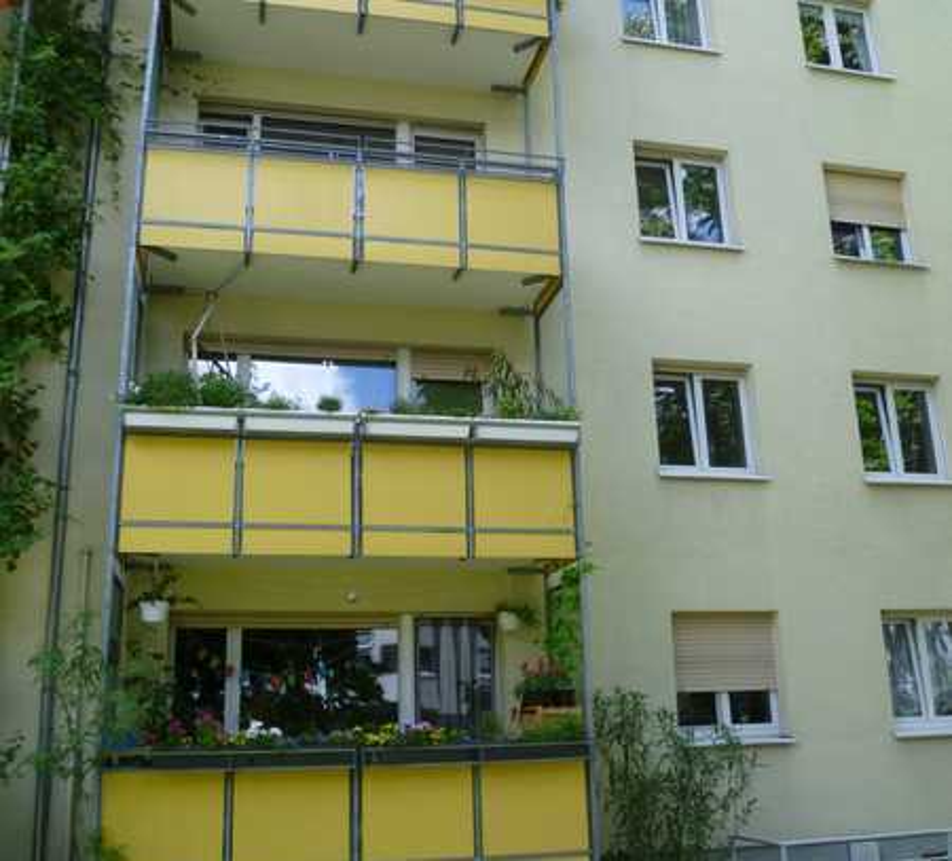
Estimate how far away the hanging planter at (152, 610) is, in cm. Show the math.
Endpoints: (138, 610), (169, 610)
True size ≈ 27.6 cm
Apparent size = 169 - 138 = 31 px
Focal length ≈ 1100 px
Distance = focal length × true size / apparent size = 1100 × 27.6 / 31 = 979.4 cm
